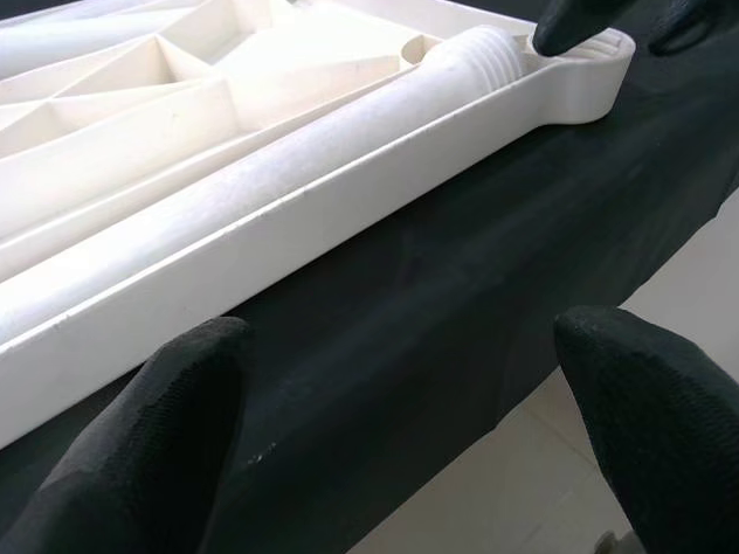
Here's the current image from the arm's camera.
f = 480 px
The camera depth at the point at (470,378) is 19.9 centimeters.
From the viewpoint of this photo, the point at (586,298) is 23.4 centimeters away.
The camera is separated from the point at (715,507) by 6.0 centimeters.
Along the camera's viewing axis, the point at (409,171) is 20.4 centimeters out.
Ranking the point at (503,108) and the point at (650,374) by depth, the farther comes out as the point at (503,108).
The image puts the point at (67,403) at a depth of 16.0 centimeters.
As the crow flies, the point at (715,507) to the point at (503,108) is 19.4 centimeters.
